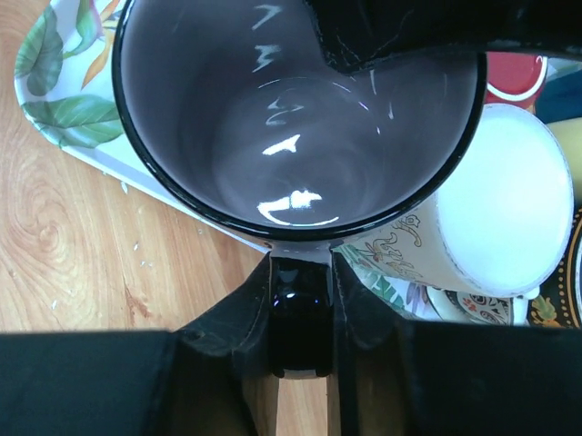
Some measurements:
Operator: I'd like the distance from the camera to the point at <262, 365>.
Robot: 83 mm
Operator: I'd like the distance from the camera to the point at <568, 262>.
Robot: 214 mm
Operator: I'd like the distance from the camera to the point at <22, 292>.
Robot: 223 mm
